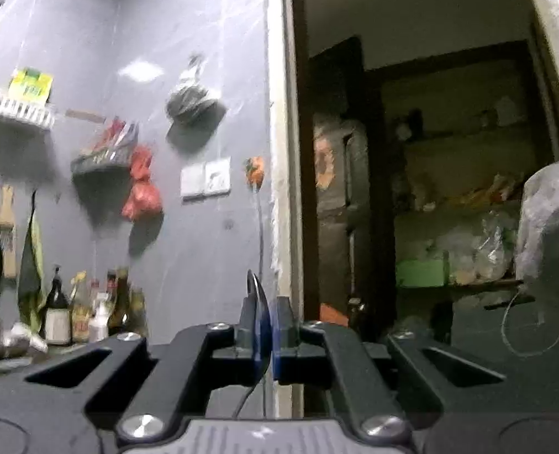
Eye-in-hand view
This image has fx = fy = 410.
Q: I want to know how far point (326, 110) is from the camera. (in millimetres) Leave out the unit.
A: 1876
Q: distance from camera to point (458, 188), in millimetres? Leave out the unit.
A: 1994
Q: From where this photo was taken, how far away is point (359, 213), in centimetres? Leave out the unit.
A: 173.7
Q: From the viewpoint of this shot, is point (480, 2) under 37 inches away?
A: Nope
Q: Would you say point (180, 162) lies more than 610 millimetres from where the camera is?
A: Yep
